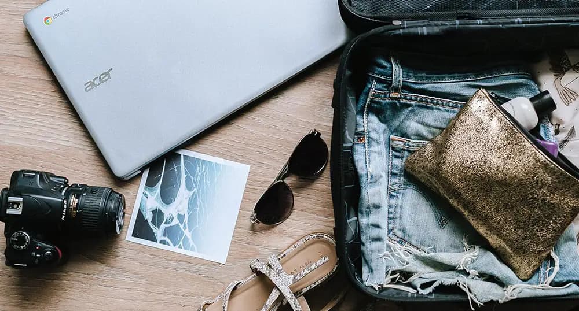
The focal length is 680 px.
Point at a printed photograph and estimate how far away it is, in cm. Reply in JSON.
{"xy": [189, 204], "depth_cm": 89.8}
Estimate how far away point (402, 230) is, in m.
0.883
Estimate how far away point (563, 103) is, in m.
0.883
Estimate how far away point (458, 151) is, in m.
0.826
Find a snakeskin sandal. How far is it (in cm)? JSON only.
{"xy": [281, 278], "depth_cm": 86.5}
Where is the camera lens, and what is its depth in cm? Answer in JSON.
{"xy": [94, 209], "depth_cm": 82.6}
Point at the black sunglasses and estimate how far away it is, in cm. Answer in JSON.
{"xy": [281, 191], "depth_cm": 88.8}
